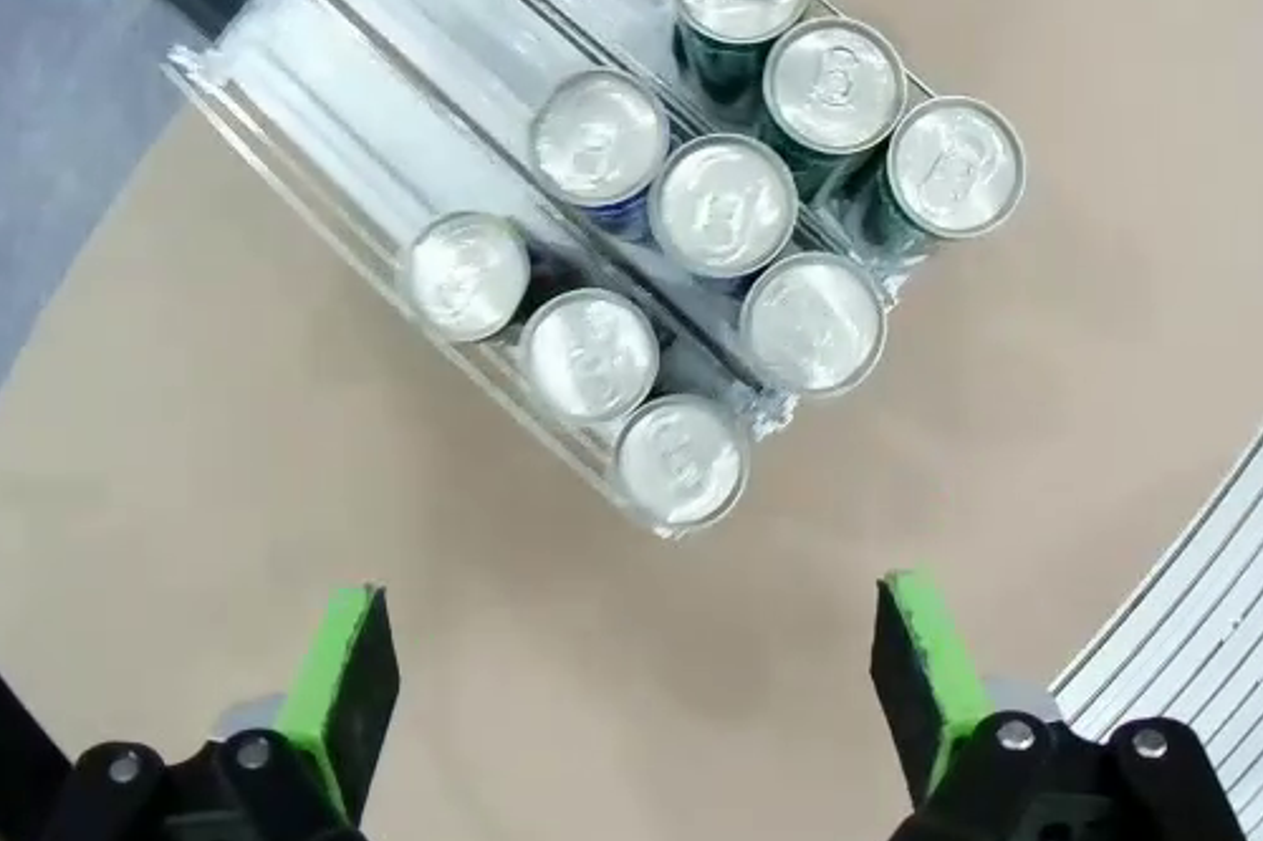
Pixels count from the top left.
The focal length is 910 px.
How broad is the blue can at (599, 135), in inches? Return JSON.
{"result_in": 1.9}
